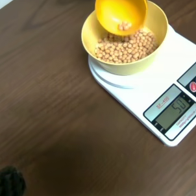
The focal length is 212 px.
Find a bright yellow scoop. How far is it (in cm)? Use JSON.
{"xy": [121, 12], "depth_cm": 28.3}
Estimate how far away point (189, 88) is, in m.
0.306
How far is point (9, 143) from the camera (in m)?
0.320
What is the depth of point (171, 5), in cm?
41.3
